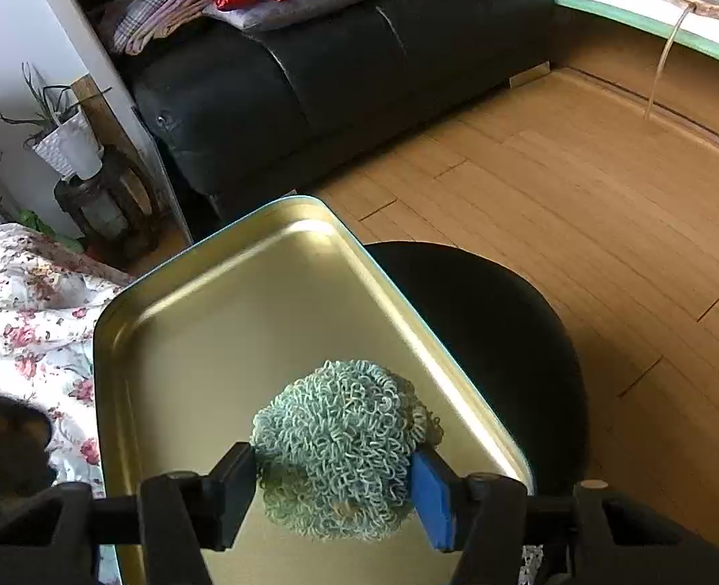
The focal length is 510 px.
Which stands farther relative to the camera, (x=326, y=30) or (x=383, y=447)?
(x=326, y=30)

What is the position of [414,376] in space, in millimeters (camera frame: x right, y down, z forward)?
(30, 45, 271)

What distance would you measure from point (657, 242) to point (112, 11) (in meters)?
1.39

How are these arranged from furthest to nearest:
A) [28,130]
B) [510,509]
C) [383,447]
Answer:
[28,130], [383,447], [510,509]

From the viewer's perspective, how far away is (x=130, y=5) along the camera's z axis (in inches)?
41.94

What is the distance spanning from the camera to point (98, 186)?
953 millimetres

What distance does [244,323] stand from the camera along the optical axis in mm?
338

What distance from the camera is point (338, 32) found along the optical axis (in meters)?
0.85

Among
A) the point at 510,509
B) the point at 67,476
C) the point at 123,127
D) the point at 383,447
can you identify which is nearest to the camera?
the point at 510,509

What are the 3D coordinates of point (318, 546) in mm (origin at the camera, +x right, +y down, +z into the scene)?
(-19, 123, 223)

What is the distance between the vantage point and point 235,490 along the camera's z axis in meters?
0.11

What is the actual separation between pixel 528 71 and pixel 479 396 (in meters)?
1.16

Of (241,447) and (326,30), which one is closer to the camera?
(241,447)

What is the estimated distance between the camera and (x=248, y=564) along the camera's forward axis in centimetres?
22.3

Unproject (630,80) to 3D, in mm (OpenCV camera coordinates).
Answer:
(678, -538, 1052)

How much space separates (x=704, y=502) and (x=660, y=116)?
2.780 ft

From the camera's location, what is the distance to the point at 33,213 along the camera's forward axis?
905 millimetres

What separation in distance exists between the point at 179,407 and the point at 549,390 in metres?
0.25

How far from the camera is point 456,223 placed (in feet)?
2.90

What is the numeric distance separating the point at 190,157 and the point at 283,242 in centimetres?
57.1

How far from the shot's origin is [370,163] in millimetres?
1073

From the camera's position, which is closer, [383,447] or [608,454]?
[383,447]
